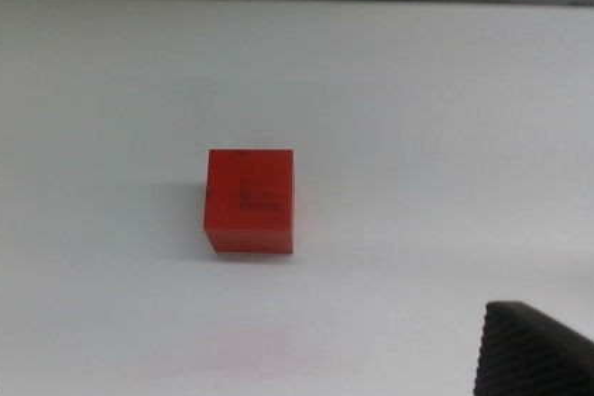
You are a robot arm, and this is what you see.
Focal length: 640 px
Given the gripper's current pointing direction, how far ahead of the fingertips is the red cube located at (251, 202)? Approx. 23.9 centimeters.
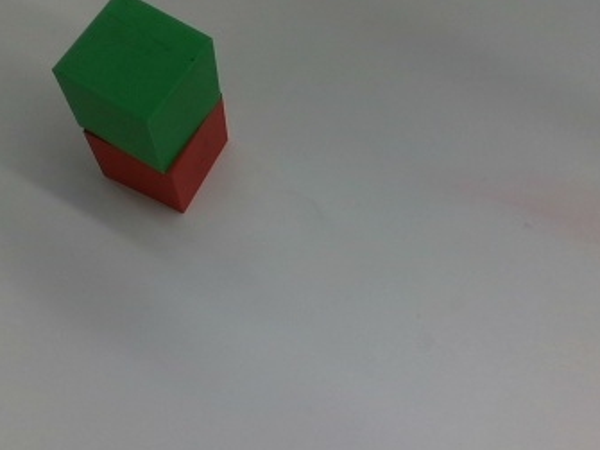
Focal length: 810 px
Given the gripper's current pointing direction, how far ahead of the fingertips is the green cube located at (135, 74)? Approx. 23.6 centimeters.
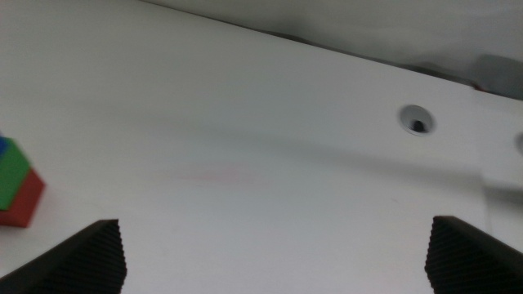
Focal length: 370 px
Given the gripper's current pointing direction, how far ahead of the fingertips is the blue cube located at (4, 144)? Approx. 19.8 centimeters.
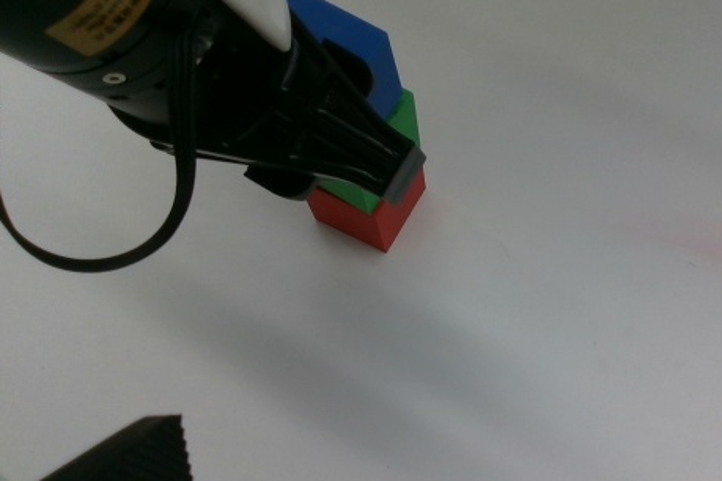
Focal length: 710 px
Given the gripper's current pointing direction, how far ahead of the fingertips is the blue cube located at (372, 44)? Approx. 21.1 centimeters.
